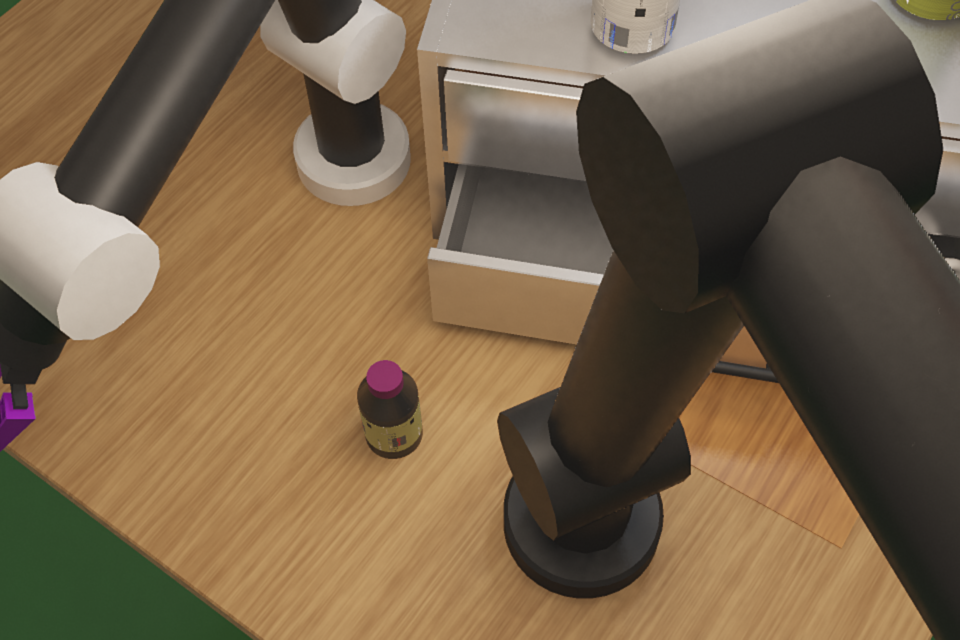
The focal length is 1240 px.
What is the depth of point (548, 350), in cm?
116.3
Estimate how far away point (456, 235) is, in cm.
115.1
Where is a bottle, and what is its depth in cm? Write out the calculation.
Pixel: (390, 410)
Edges: (360, 413), (419, 405)
Size in pixels = sqrt((419 - 360)^2 + (413 - 405)^2) = 60 px
Real size ≈ 5.1 cm
Depth = focal length * real size / size in pixels = 1240 * 5.1 / 60 = 105.4 cm
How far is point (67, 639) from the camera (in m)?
1.968
